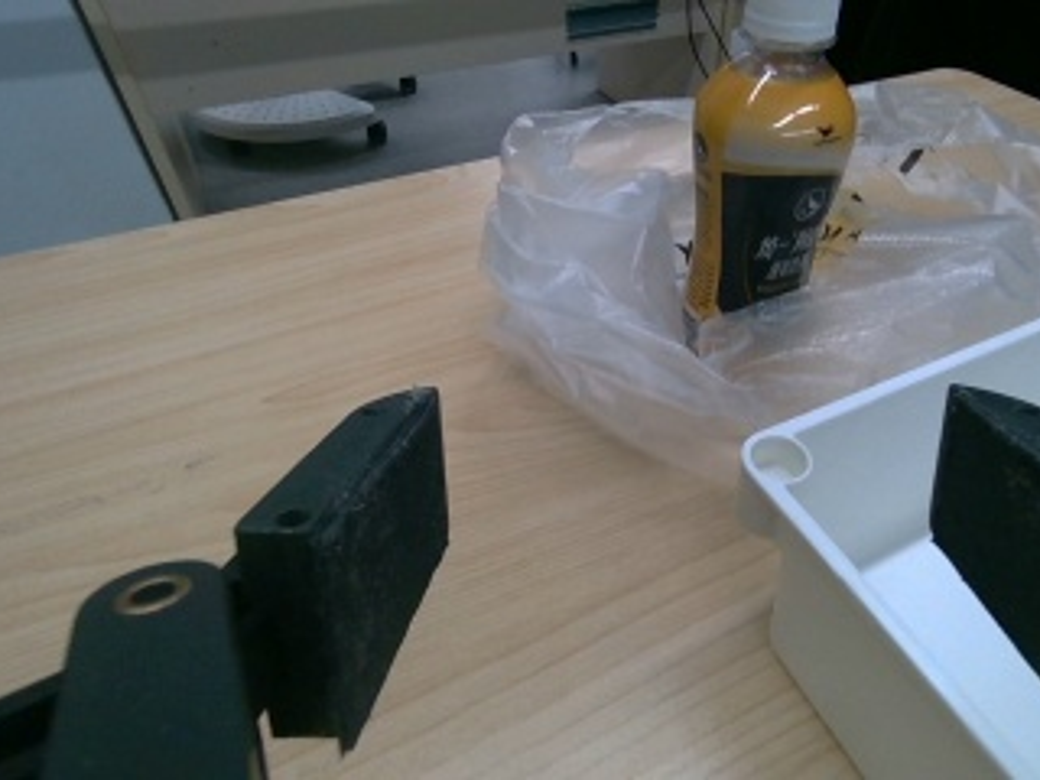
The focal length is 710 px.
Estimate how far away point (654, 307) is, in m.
0.254
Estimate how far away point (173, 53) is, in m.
1.169
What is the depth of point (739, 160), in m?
0.243
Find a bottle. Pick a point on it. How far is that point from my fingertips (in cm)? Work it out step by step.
Where the fingertips would meet: at (678, 436), depth ≈ 11.4 cm
Bottle: at (771, 105), depth ≈ 23.3 cm
Ahead = object depth - fingertip depth = 23.3 - 11.4 = 11.9 cm
Right of the fingertips ≈ 4.1 cm
Down from the fingertips ≈ -10.2 cm
Straight-line distance = √(ahead² + right² + down²) = √(11.9² + 4.1² + (-10.2)²) = 16.2 cm
